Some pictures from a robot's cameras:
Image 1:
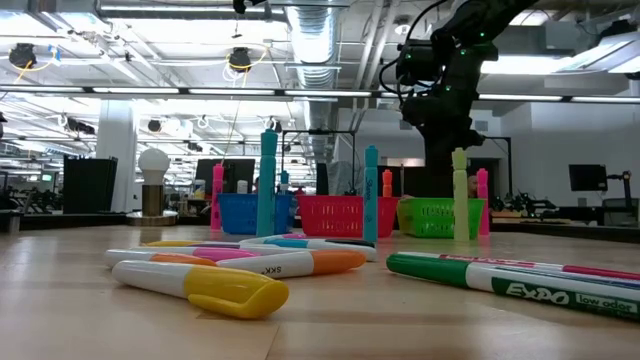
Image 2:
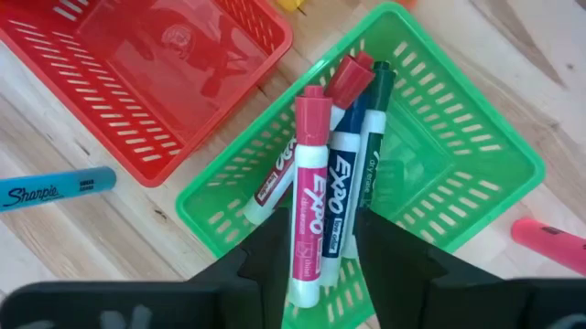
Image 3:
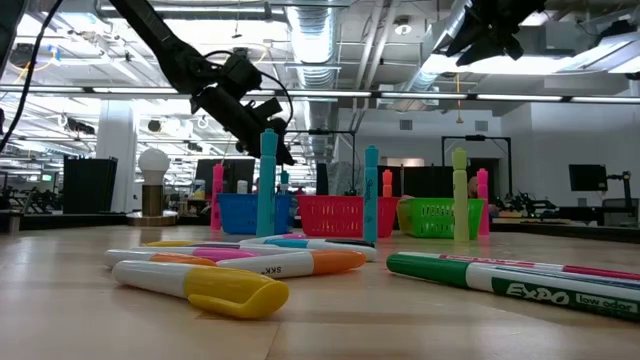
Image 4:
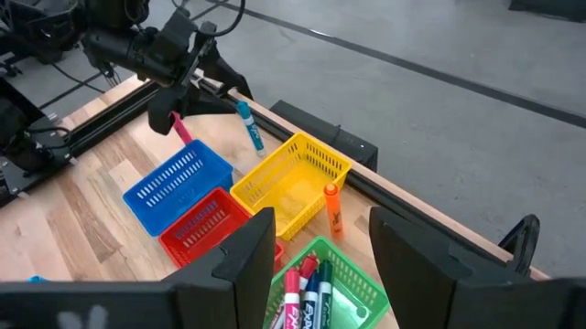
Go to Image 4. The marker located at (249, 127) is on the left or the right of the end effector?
Left
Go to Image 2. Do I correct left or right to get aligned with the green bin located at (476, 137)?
Right
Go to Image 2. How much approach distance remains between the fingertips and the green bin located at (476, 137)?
5.8 cm
